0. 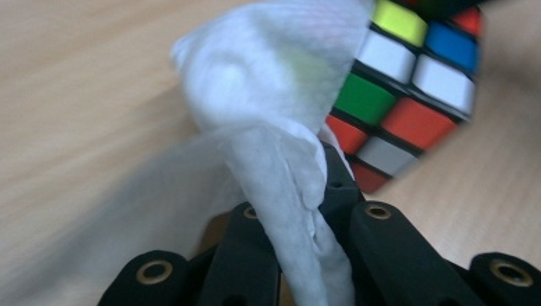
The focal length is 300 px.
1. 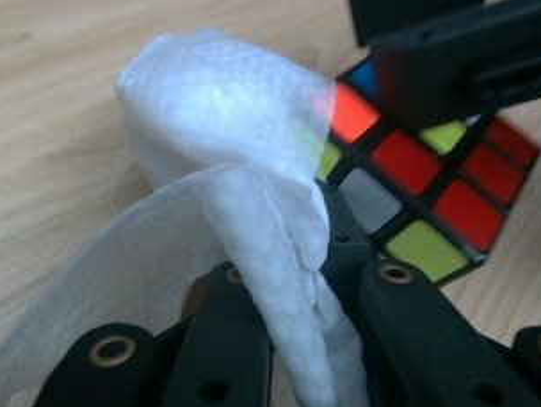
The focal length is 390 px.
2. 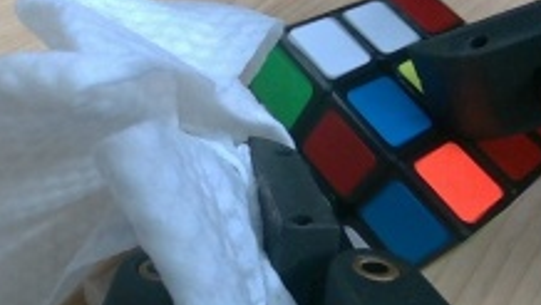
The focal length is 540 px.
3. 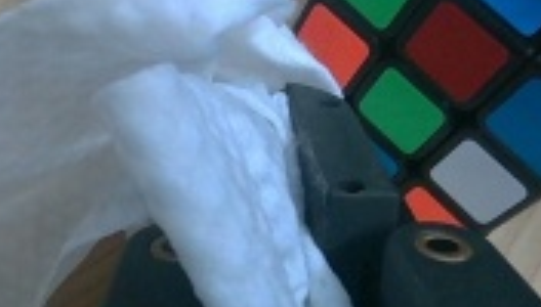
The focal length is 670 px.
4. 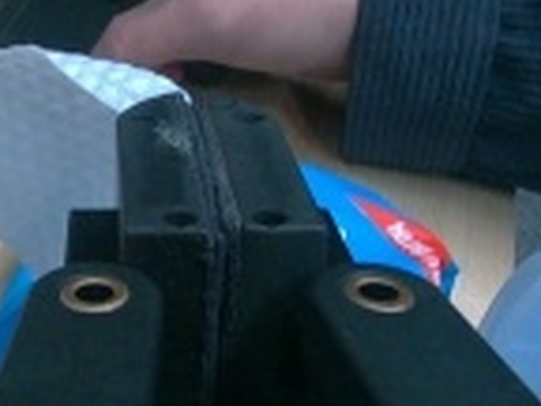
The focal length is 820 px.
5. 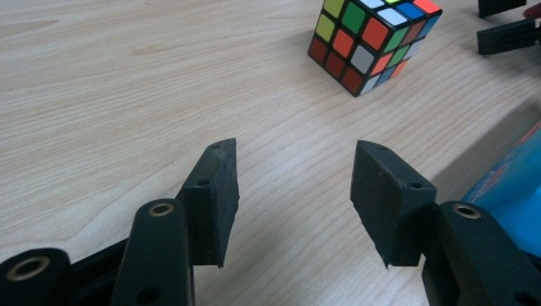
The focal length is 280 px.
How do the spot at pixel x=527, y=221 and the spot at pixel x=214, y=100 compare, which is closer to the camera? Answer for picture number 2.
The spot at pixel x=214, y=100.
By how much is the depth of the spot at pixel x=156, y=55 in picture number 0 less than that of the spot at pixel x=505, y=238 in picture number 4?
0.179 metres.
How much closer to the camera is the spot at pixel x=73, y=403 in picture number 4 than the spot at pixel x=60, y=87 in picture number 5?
0.107 metres.
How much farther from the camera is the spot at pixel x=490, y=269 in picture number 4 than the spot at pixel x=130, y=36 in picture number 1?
0.145 metres.
